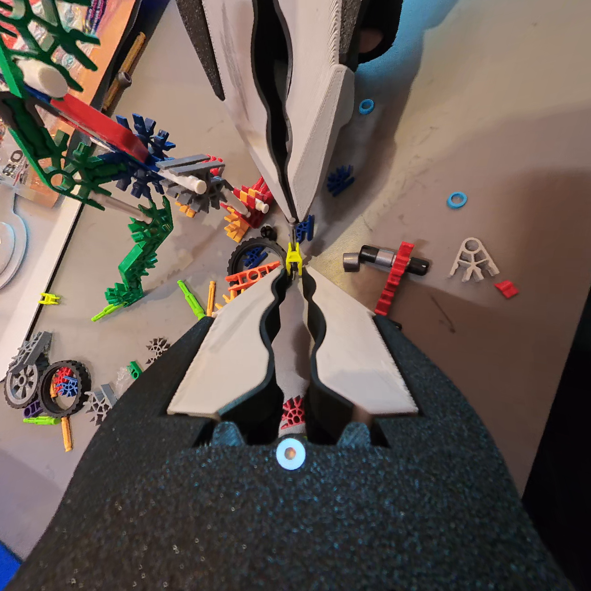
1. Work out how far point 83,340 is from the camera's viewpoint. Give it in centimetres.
approx. 20.8 centimetres
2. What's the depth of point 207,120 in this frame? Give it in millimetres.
approx. 211 millimetres
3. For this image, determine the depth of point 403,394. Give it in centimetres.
approx. 6.7 centimetres
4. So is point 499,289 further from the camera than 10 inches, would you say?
no
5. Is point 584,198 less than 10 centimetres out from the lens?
no
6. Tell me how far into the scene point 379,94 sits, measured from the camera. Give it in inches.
approx. 6.7 inches
